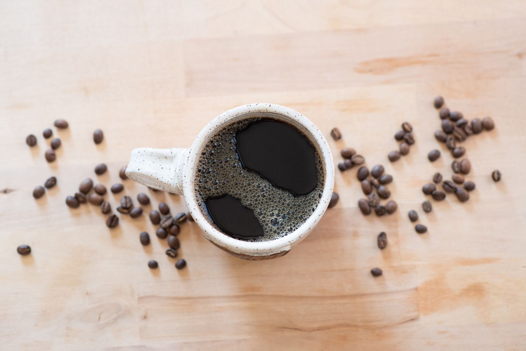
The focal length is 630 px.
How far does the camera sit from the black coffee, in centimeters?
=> around 40.0 cm
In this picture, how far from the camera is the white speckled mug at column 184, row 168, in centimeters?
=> around 37.3 cm
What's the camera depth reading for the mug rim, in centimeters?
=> around 36.6 cm
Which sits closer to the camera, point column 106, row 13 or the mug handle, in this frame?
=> the mug handle
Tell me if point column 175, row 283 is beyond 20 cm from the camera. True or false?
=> true
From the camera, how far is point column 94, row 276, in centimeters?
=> around 46.4 cm
